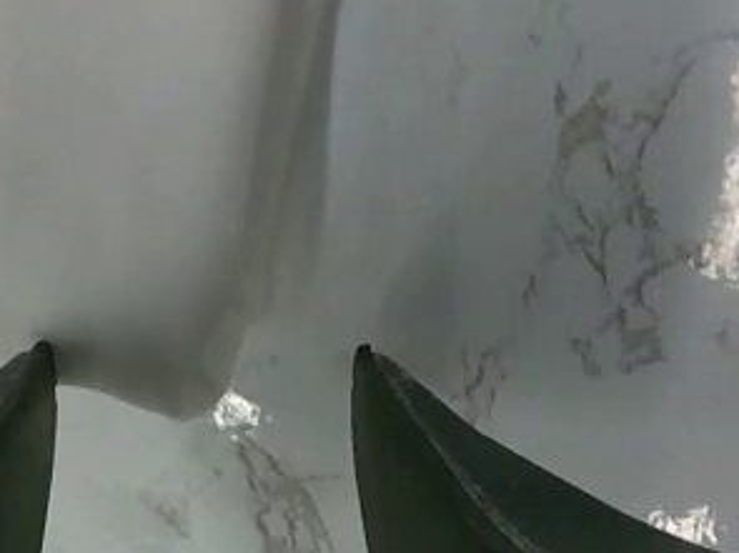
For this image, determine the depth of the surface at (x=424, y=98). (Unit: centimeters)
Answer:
14.4 centimeters
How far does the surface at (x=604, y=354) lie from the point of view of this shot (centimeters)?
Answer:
14.9 centimeters
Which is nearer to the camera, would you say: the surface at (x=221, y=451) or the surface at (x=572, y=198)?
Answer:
the surface at (x=572, y=198)
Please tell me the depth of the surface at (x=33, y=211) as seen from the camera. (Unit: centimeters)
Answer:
14.2 centimeters
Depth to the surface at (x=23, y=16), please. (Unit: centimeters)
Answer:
13.9 centimeters
